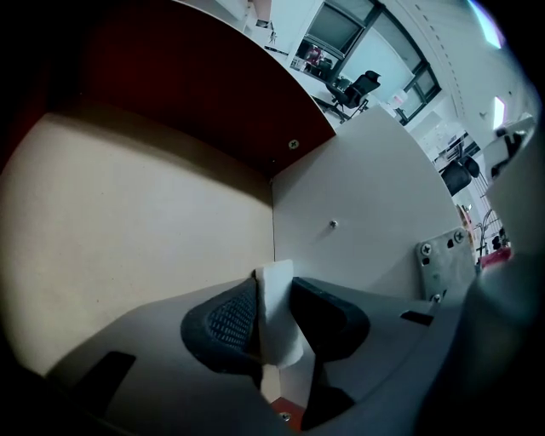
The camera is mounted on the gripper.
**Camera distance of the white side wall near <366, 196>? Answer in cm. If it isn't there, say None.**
8.9

